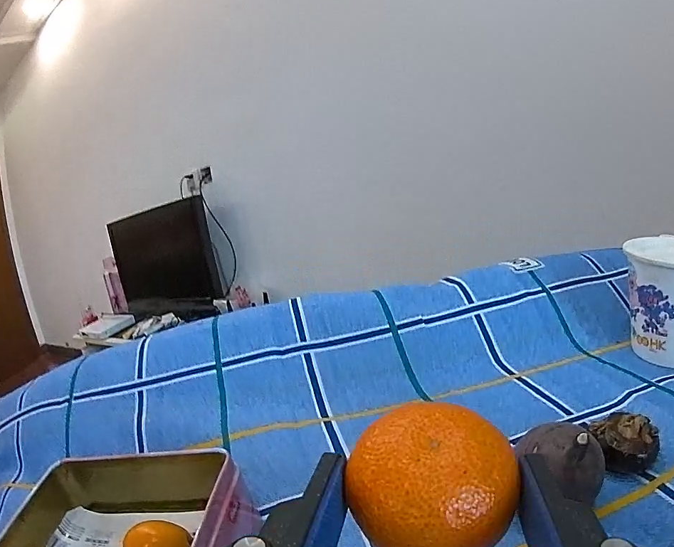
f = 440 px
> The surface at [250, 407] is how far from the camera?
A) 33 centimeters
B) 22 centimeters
A
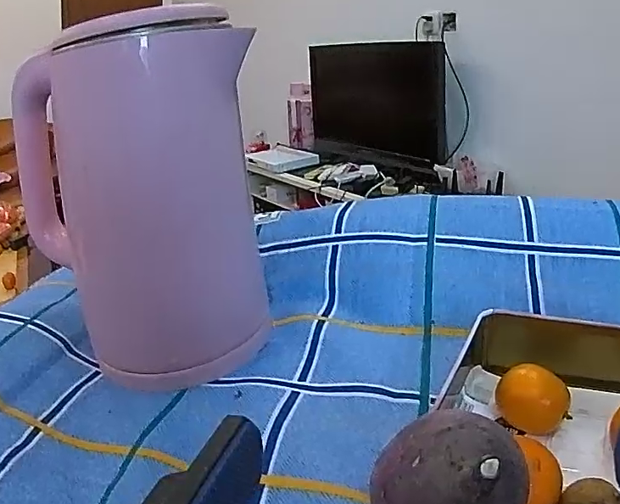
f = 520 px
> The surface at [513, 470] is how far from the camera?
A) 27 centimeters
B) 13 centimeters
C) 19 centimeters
B
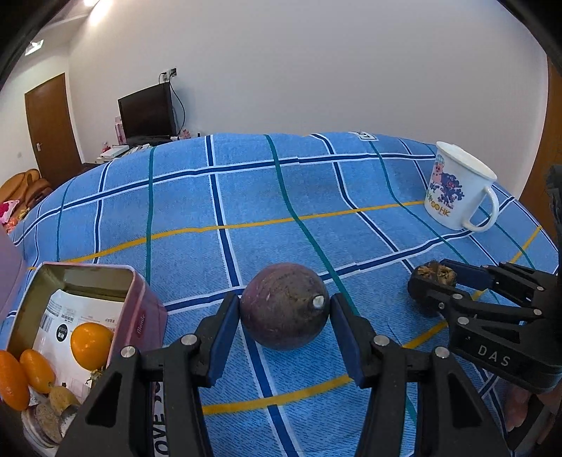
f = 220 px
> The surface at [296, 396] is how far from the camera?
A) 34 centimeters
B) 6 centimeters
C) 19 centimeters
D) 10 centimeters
D
